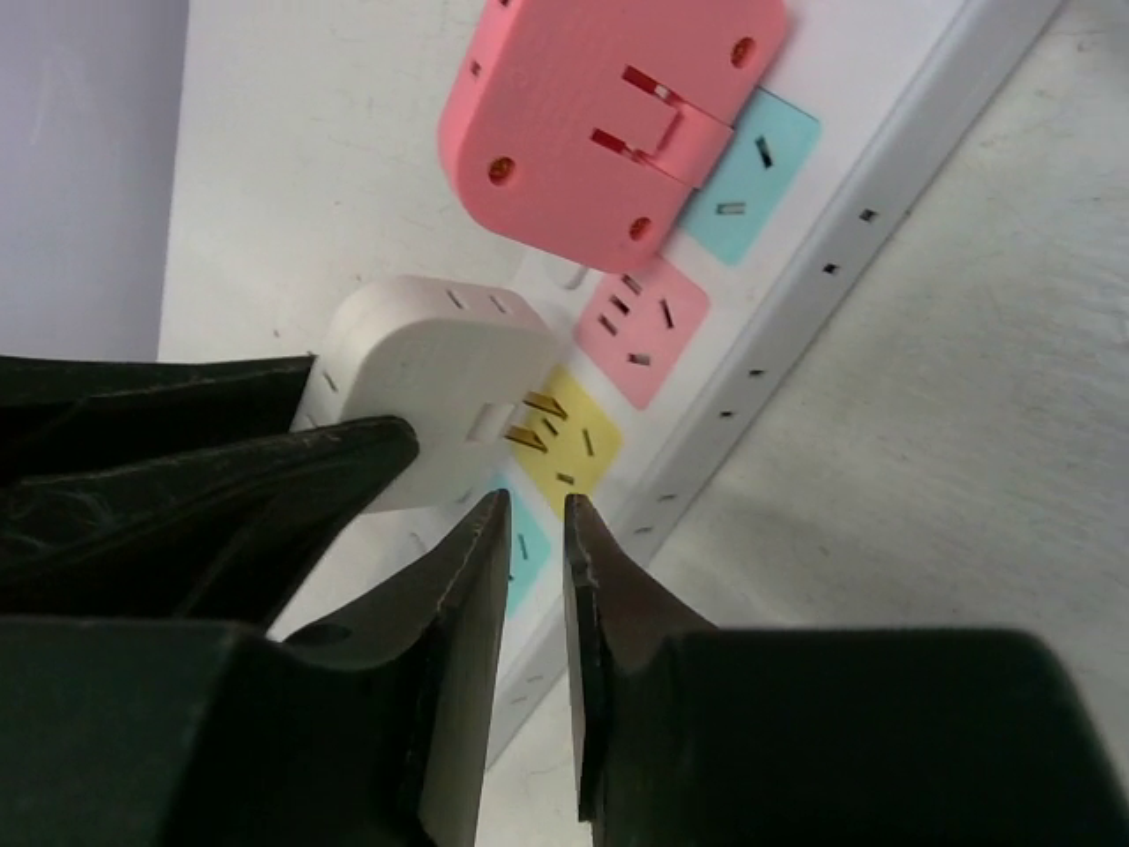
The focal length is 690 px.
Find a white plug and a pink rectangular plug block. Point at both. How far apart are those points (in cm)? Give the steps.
White plug: pixel (448, 357), depth ≈ 16.0 cm
Pink rectangular plug block: pixel (590, 113), depth ≈ 13.6 cm
Offset across the image ≈ 5.5 cm
Depth offset = 16.0 - 13.6 = 2.4 cm
Straight-line distance = sqrt(offset across the image^2 + depth offset^2) = sqrt(5.5^2 + 2.4^2) = 6.0 cm
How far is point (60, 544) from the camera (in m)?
0.115
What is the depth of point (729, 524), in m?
0.193
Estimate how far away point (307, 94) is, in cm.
38.4
